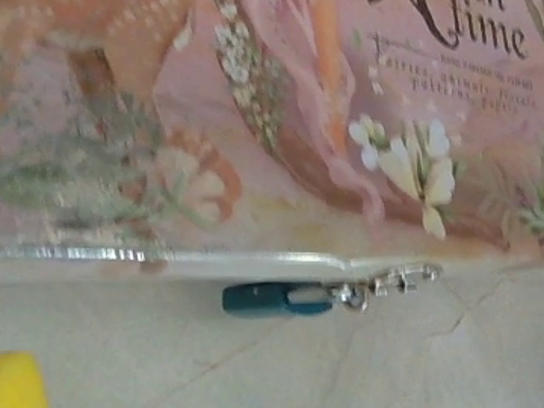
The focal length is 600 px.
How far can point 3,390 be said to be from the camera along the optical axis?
0.292 ft

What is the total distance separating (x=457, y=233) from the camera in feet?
0.499

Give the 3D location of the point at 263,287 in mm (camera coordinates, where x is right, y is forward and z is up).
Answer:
(-2, 181, -25)

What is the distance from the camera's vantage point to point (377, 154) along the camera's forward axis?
0.464 ft

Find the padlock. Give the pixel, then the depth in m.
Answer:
(272, 298), 0.178 m

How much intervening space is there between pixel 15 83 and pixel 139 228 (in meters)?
0.030

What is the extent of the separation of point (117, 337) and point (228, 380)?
41 mm

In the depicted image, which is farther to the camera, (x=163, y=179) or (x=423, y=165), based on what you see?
(x=423, y=165)

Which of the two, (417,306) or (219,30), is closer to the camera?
(219,30)

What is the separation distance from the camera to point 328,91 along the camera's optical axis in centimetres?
13.6

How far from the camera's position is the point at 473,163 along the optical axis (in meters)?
0.162

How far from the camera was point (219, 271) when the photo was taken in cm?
11.4

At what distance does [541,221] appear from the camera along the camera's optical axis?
176 millimetres

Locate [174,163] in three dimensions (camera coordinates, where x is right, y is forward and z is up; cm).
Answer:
(-1.7, 11.0, 0.7)

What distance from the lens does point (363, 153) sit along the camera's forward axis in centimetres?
13.9

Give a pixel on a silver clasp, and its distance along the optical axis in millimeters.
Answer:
(393, 281), 148 millimeters

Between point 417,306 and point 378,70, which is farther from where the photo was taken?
point 417,306

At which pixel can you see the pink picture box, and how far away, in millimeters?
[239,21], 124 millimeters

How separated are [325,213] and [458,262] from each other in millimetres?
45
